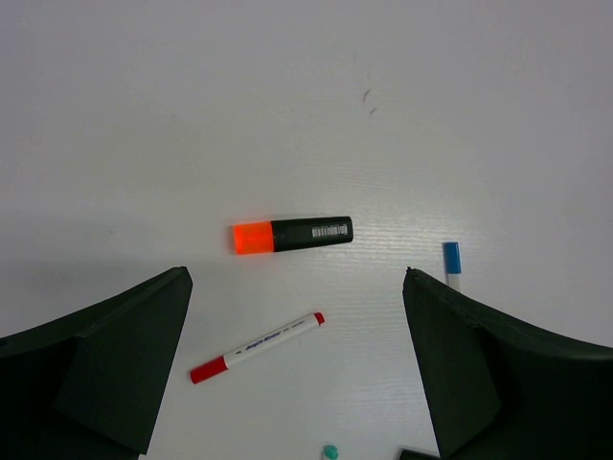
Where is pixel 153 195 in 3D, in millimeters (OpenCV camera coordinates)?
(-132, -30, 316)

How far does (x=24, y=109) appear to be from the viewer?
299 mm

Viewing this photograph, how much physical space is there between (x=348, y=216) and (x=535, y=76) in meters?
0.26

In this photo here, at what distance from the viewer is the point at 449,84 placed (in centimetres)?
37.4

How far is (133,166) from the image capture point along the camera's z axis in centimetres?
31.4

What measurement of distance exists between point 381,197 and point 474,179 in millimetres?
101

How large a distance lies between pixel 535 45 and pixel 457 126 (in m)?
0.13

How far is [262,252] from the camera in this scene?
322 mm

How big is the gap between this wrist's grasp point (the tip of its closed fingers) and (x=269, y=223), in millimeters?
177

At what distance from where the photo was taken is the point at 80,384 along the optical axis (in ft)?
0.26

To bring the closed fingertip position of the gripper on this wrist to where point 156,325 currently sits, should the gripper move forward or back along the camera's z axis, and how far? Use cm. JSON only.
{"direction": "back", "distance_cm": 3.2}

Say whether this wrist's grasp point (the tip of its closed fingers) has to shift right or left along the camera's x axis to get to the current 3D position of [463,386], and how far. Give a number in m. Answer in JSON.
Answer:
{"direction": "right", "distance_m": 0.045}

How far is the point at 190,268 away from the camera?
1.046 feet

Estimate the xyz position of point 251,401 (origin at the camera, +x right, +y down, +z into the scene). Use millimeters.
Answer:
(-51, 148, 324)

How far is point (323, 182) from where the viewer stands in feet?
1.13

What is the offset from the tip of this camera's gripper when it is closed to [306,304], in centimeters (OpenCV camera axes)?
(0.3, 4.8, 18.7)

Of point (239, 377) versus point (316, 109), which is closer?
point (239, 377)

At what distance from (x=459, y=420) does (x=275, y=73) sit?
0.32 meters

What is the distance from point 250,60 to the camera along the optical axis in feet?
1.10

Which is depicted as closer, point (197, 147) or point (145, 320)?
point (145, 320)

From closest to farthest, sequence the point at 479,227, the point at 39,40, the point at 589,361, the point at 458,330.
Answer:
the point at 589,361 < the point at 458,330 < the point at 39,40 < the point at 479,227

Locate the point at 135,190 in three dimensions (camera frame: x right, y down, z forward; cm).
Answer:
(-14.6, -3.4, 31.3)

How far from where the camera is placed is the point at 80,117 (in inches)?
12.10

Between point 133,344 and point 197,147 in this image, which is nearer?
point 133,344

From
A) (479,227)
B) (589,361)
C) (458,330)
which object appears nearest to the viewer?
(589,361)

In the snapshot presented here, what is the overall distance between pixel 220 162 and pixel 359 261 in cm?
15.3

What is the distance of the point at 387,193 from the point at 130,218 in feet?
0.75
